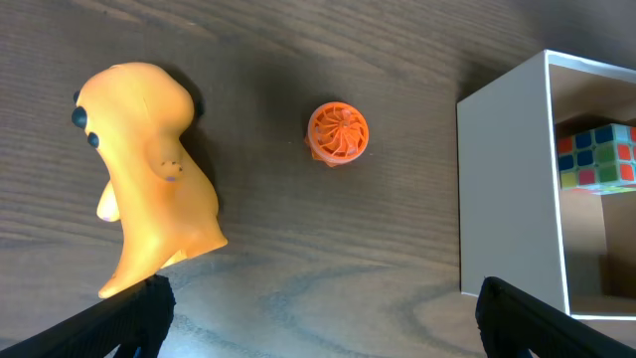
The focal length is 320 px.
Query: If you nudge a selection box from the orange toy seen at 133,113 to the colourful puzzle cube seen at 597,152 on this image using arrow keys, do you press left or right?
Result: right
Query: If depth is the z coordinate along the optical axis, pointing away from the lens, is the depth of the colourful puzzle cube seen at 597,152 higher than that of the orange toy?
Result: yes
Query: If someone blew on the orange toy from the side facing the middle of the photo, which way would it drift in the image, left or right?
Result: left
Query: For an observer way out past the colourful puzzle cube seen at 597,152 and the orange toy, facing the camera, which would be the background object, the colourful puzzle cube seen at 597,152 or the orange toy?
Result: the orange toy
Query: From the camera's view, does the colourful puzzle cube seen at 597,152 add to the count of things on the gripper's left side?
Result: no
